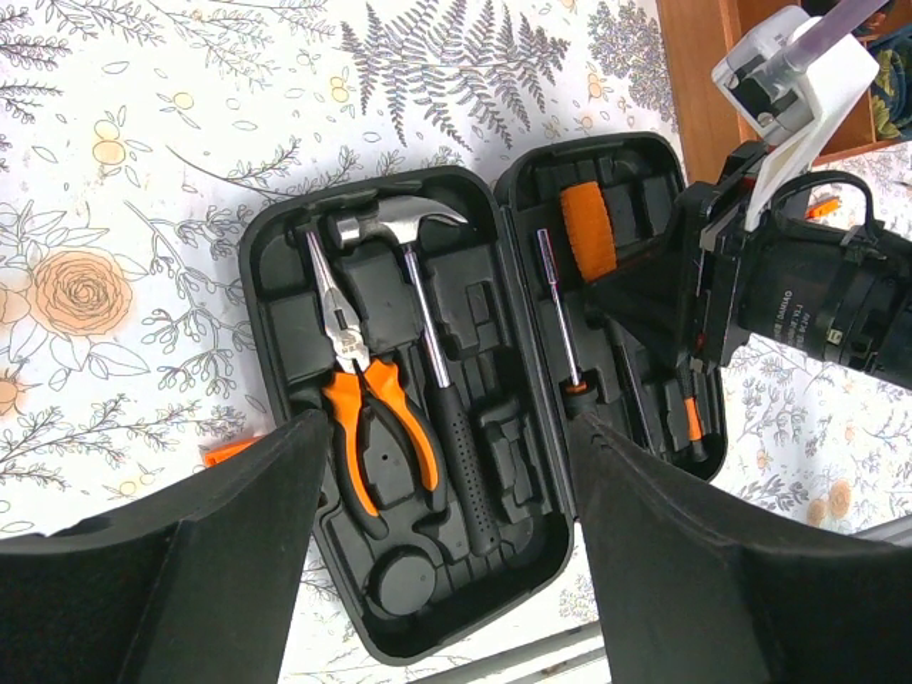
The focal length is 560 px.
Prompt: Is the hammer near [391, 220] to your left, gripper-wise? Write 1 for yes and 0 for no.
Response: 1

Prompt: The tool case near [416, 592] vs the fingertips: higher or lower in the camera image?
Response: lower

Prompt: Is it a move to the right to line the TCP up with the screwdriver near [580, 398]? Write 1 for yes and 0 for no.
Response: 1

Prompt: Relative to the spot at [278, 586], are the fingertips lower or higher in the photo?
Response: higher

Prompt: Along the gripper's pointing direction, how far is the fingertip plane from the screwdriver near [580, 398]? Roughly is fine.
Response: about 11 centimeters

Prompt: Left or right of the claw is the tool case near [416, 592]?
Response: left

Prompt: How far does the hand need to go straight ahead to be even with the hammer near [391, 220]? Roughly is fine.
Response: about 15 centimeters

